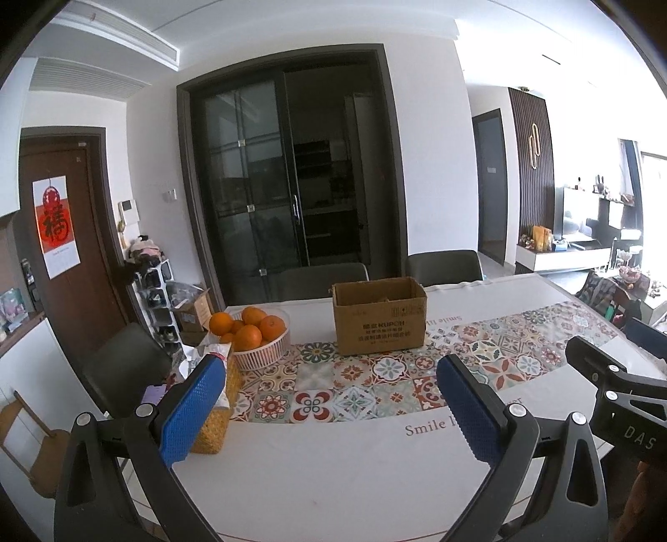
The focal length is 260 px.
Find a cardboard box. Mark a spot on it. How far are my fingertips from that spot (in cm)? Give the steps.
Where the fingertips would meet: pixel (330, 350), depth ≈ 13.1 cm
Cardboard box: pixel (376, 315), depth ≈ 60.6 cm
Ahead = object depth − fingertip depth = 60.6 − 13.1 = 47.5 cm
Right of the fingertips ≈ 11.0 cm
Down from the fingertips ≈ 4.2 cm
Straight-line distance = √(ahead² + right² + down²) = √(47.5² + 11.0² + 4.2²) = 48.9 cm
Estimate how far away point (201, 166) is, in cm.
163.5
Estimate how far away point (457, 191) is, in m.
1.587
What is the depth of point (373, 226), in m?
1.938
